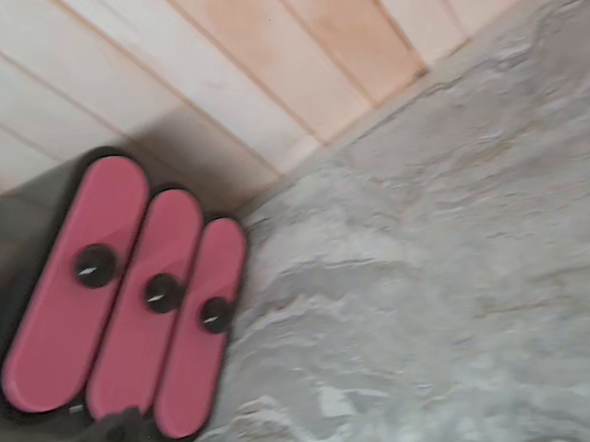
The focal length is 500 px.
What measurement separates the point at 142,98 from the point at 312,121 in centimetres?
16.7

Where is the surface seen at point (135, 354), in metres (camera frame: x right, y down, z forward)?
(-0.121, 0.094, 0.434)

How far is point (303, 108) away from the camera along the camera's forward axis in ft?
1.69

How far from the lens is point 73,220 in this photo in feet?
1.34

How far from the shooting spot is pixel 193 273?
487mm

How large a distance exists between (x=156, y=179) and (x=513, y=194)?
14.99 inches

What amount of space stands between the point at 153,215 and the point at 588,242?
1.145ft

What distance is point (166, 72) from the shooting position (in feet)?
1.59

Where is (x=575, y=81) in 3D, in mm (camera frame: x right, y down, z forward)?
(223, -103, 357)

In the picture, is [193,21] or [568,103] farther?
[193,21]

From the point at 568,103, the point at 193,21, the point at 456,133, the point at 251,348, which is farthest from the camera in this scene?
the point at 251,348

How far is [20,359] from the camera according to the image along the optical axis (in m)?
0.37

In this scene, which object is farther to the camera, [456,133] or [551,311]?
[456,133]

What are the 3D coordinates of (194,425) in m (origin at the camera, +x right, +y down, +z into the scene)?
(-0.080, 0.157, 0.465)

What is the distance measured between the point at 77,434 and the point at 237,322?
0.524 ft

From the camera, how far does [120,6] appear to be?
44.1 centimetres

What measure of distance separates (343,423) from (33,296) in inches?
9.21

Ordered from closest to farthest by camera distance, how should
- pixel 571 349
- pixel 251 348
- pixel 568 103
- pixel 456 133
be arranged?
pixel 571 349 < pixel 568 103 < pixel 456 133 < pixel 251 348

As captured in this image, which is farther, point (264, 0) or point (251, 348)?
point (251, 348)

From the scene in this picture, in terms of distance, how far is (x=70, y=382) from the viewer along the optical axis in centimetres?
39.1

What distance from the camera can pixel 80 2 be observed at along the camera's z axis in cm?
43.6

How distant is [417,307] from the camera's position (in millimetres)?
380

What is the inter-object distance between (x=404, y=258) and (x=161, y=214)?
0.22 m
